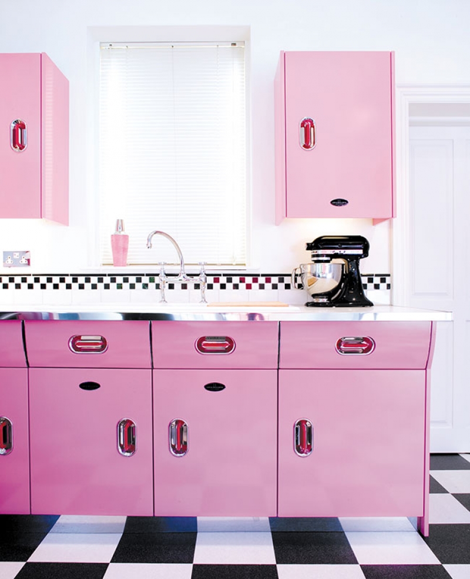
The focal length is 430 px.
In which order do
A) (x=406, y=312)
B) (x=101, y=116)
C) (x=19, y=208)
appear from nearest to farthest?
(x=406, y=312) → (x=19, y=208) → (x=101, y=116)

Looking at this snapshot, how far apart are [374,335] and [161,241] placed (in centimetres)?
135

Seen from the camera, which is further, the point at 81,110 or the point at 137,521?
the point at 81,110

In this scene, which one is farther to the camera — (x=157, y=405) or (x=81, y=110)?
(x=81, y=110)

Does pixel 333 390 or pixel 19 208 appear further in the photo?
pixel 19 208

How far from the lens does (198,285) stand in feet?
7.84

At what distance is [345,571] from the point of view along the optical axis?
5.12 feet

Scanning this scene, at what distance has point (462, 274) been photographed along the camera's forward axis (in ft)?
8.61

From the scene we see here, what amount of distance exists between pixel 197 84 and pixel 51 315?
1617mm

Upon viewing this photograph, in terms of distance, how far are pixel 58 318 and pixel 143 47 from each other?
173 cm

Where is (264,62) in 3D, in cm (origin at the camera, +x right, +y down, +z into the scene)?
(16, -126, 238)

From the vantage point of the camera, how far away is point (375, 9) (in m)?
2.39

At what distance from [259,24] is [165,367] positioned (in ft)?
6.37

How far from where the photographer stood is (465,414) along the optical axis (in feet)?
8.63

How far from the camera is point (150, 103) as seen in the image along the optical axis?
8.22ft

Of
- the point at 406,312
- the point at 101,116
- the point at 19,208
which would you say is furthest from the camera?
the point at 101,116

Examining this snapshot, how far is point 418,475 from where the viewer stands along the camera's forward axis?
68.2 inches

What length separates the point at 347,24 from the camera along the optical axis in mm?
2387

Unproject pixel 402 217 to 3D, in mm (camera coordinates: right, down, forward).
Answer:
(926, -397, 2381)

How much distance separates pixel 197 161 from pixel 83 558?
6.60 ft

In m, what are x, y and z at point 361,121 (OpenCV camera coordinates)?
(0.61, -0.81, 2.07)

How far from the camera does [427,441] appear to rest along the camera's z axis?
1733mm

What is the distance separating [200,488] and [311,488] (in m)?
0.45
